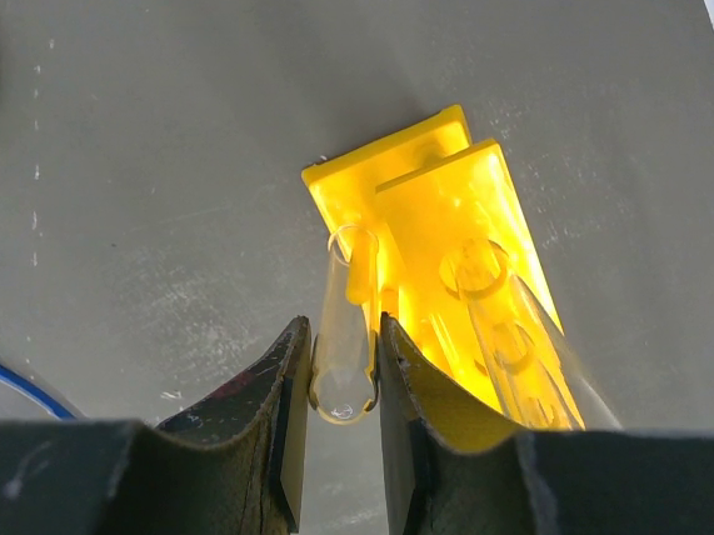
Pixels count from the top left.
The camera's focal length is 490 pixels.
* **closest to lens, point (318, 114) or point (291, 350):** point (291, 350)
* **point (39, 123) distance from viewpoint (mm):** 236
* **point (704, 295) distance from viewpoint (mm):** 245
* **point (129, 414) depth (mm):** 300
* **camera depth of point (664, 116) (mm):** 215
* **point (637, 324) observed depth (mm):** 254
